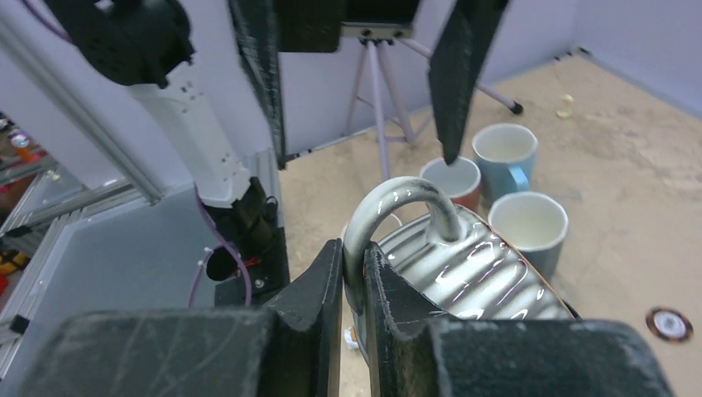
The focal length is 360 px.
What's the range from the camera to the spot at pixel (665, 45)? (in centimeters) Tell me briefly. The estimated depth of the spot at pixel (665, 45) from the camera is 61.5 cm.
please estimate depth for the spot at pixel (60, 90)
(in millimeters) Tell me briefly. Along the camera's viewing axis, the spot at pixel (60, 90) is 634 mm out.
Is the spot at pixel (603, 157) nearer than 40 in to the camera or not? yes
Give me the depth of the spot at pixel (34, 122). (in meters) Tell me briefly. From the viewpoint of this photo, the spot at pixel (34, 122) is 0.799 m away.
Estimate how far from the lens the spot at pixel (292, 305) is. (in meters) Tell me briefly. The spot at pixel (292, 305) appears at a camera distance of 0.080 m.
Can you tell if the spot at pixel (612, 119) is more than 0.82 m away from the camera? no
